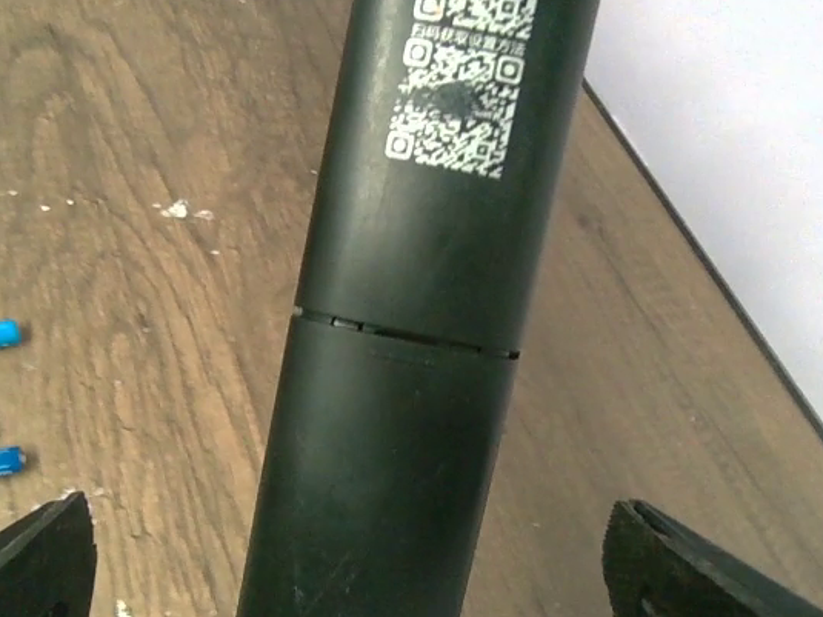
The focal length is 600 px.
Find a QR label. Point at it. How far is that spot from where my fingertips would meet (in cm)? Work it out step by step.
Where the fingertips would meet: pixel (373, 538), depth ≈ 9.5 cm
QR label: pixel (466, 53), depth ≈ 9.6 cm
Forward = object depth - fingertip depth = 9.6 - 9.5 = 0.1 cm
Right of the fingertips ≈ 1.5 cm
Down from the fingertips ≈ -7.8 cm
Distance = sqrt(forward^2 + right^2 + down^2) = sqrt(0.1^2 + 1.5^2 + (-7.8)^2) = 7.9 cm
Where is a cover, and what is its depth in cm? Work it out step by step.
Pixel: (389, 522)
Edge pixels: (260, 490), (476, 532)
Size in the image = sqrt((476 - 260)^2 + (532 - 490)^2) = 220 px
Actual size ≈ 3.9 cm
Depth = focal length * actual size / size in the image = 600 * 3.9 / 220 = 10.6 cm
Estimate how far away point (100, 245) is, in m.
0.29
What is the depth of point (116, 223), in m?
0.30
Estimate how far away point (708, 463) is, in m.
0.35
